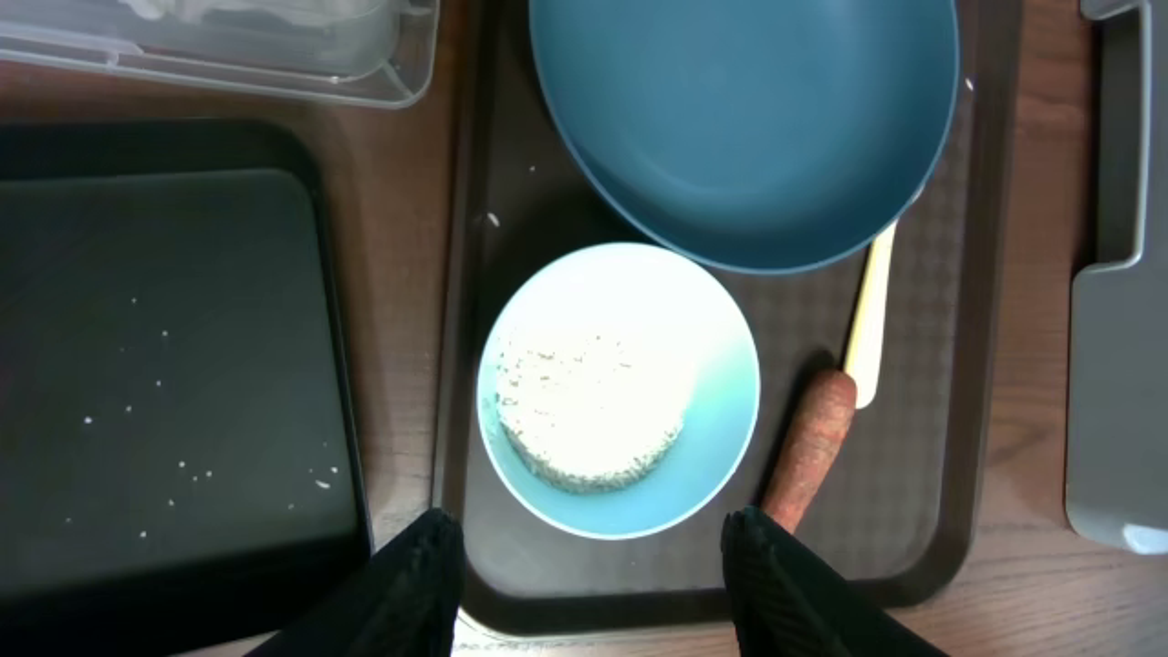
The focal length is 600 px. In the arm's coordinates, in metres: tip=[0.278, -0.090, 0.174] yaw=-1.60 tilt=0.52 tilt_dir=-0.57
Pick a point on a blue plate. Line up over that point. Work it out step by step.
Blue plate: pixel (752, 112)
Going straight down, the gripper lands at: (481, 410)
Offset right in the picture ≈ 0.137 m
Offset up in the picture ≈ 0.141 m
Picture right, in the arm's axes = (cos(yaw), sin(yaw)) = (cos(-1.60), sin(-1.60)) = (-0.029, -1.000)
Picture up, in the arm's axes = (-sin(yaw), cos(yaw)) = (1.000, -0.029)
Move = offset right · picture right + offset up · picture up = 0.137 · (-0.029, -1.000) + 0.141 · (1.000, -0.029) = (0.137, -0.141) m
New position = tip + move = (0.278, -0.090) + (0.137, -0.141) = (0.415, -0.231) m
Length of the move = √(0.137² + (-0.141)²) = 0.197 m
Lined up to begin with (within 0.02 m)? 0.197 ≥ 0.02, so no
